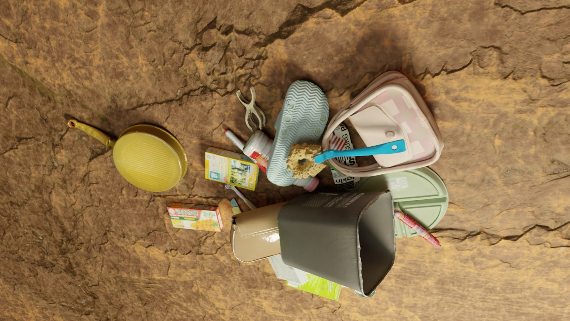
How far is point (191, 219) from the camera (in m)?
1.180
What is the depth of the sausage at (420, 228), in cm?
97.4
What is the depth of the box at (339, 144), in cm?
94.2
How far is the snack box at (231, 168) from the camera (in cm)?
105.4
